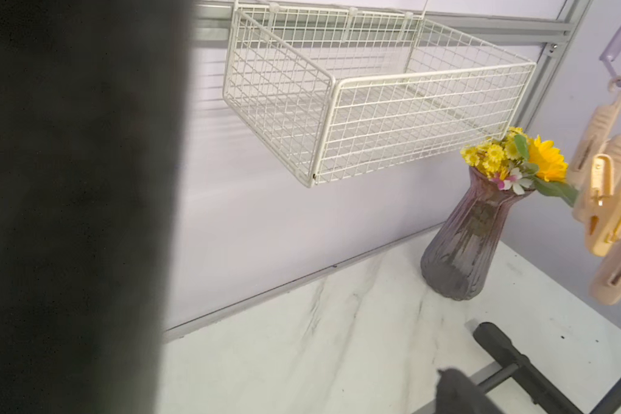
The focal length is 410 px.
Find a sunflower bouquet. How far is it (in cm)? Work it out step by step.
Location: (519, 162)
Edges: (514, 191), (528, 138)
Apparent size = √((528 - 514)² + (191 - 138)²) = 55 px
Physical size ≈ 7.0 cm
Depth = focal length × physical size / apparent size = 410 × 7.0 / 55 = 52.2 cm
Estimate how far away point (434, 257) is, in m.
0.689
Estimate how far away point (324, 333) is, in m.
0.580
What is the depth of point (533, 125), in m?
0.832
